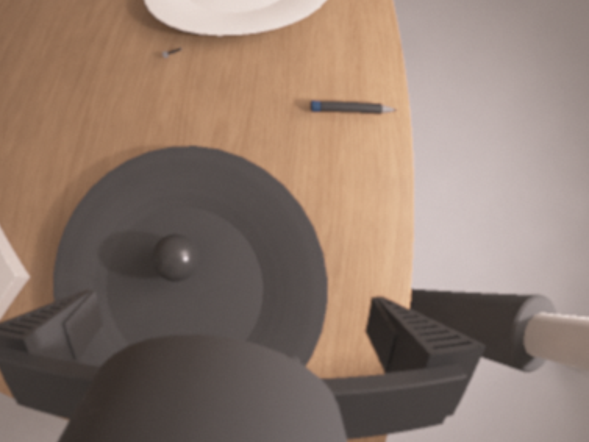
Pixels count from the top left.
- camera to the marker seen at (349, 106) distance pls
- Approximately 31 centimeters
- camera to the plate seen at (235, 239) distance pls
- Approximately 29 centimeters
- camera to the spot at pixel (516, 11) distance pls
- Approximately 144 centimeters
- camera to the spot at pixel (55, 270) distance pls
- Approximately 25 centimeters
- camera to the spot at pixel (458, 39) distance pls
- Approximately 130 centimeters
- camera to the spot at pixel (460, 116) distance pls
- Approximately 121 centimeters
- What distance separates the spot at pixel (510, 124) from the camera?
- Approximately 124 centimeters
